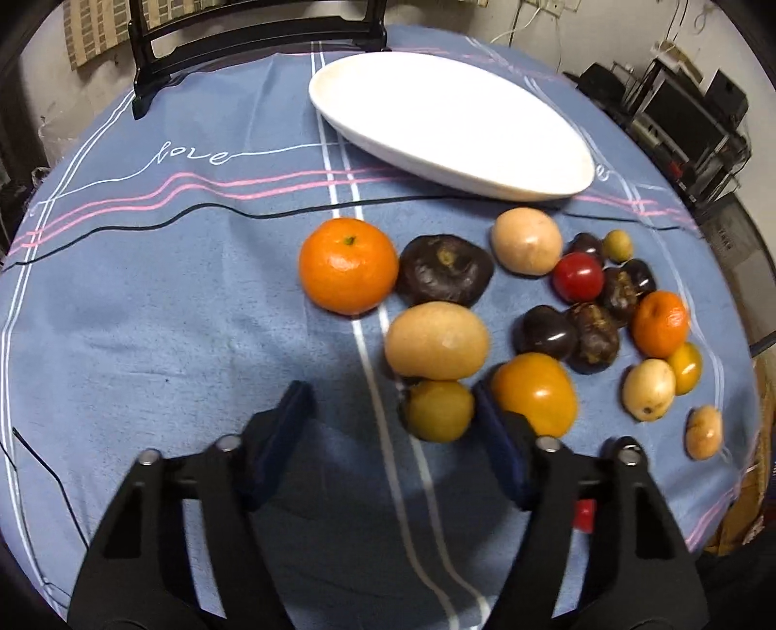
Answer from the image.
Question: From this photo, how wide is the orange mandarin?
A: 15 mm B: 9 mm C: 26 mm D: 44 mm
Answer: D

Question: Looking at this photo, what's the depth of the blue tablecloth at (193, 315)?
A: 125 mm B: 196 mm C: 309 mm
Answer: A

Question: Nearer to camera: the dark wrinkled fruit at (444, 276), or the tan fruit at (436, 339)?
A: the dark wrinkled fruit B: the tan fruit
Answer: B

Question: Find the depth of the orange mandarin.
A: 267 mm B: 118 mm C: 178 mm D: 79 mm
Answer: B

Question: I'd like to know which is nearer the camera: the white plate or the small yellow-green fruit at (439, 410).
A: the small yellow-green fruit B: the white plate
Answer: A

